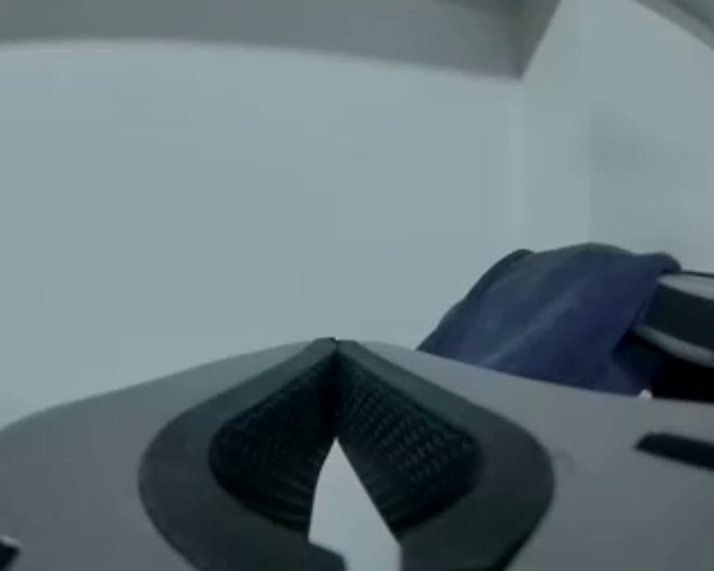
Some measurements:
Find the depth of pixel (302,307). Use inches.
16.0 inches from the camera.
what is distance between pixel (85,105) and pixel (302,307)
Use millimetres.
Somewhere around 347 millimetres.
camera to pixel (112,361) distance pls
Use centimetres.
38.2 centimetres or so.
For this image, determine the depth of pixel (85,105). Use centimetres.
Close to 28.0 centimetres.
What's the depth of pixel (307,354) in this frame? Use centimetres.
Maybe 10.9 centimetres.
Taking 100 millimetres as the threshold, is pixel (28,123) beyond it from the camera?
yes
